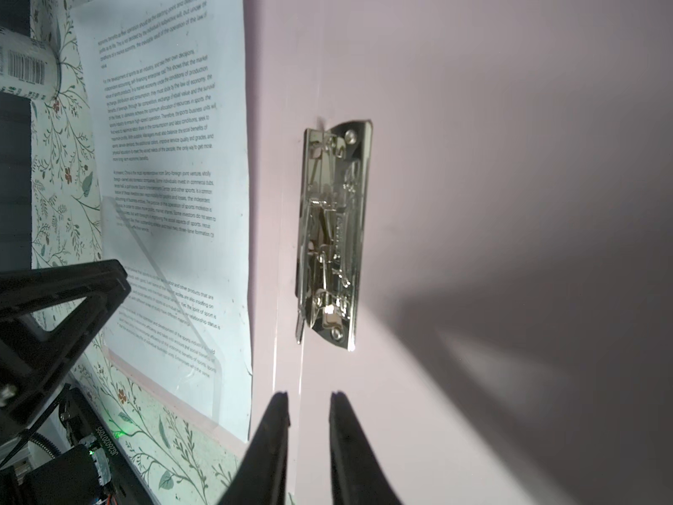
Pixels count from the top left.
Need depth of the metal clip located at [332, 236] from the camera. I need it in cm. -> 13.2
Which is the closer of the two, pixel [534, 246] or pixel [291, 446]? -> pixel [534, 246]
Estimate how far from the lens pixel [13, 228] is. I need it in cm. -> 38.8
